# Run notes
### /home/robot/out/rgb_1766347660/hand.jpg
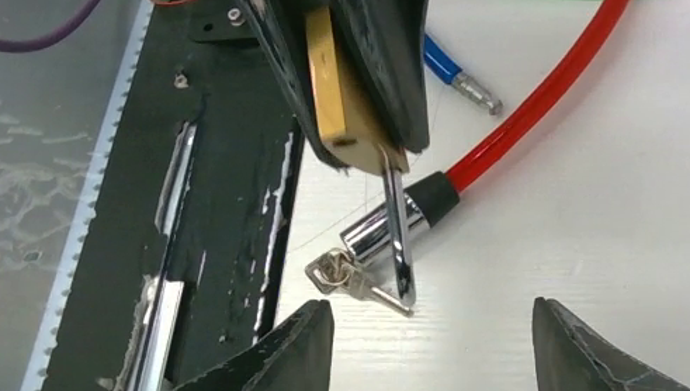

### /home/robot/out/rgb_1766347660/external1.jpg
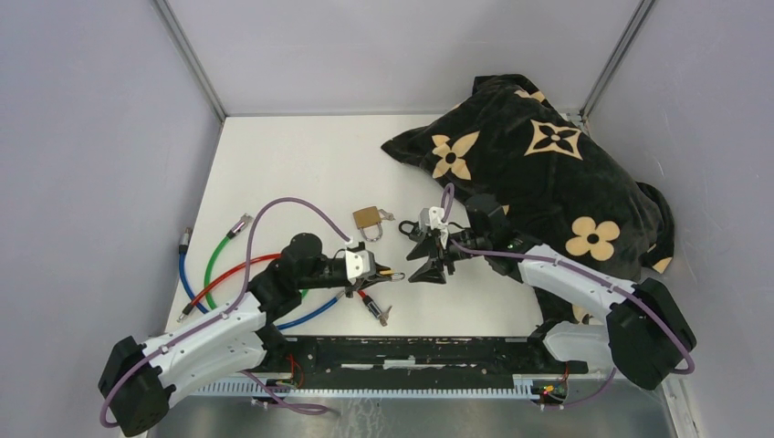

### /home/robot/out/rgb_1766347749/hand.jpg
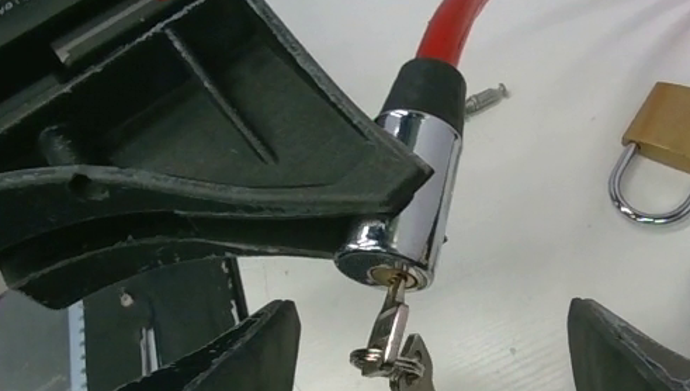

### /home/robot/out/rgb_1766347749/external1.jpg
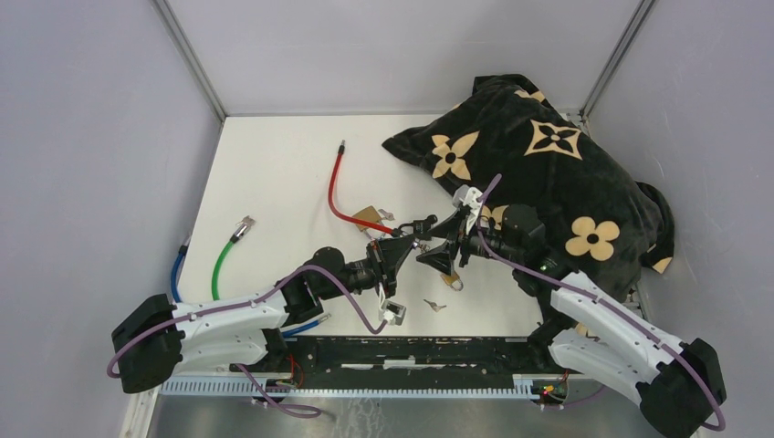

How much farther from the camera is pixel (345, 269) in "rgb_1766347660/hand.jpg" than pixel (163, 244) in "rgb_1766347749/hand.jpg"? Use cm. 12.3 cm
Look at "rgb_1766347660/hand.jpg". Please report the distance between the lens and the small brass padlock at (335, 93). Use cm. 13.5 cm
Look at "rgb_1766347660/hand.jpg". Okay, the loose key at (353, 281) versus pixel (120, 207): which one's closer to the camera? The loose key at (353, 281)
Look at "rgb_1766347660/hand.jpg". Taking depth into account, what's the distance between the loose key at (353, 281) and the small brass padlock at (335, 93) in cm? 17.8 cm
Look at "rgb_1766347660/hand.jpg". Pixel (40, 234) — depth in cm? 38.0 cm
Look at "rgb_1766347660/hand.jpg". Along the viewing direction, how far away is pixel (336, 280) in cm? 30.8 cm
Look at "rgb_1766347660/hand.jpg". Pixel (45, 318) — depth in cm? 35.2 cm
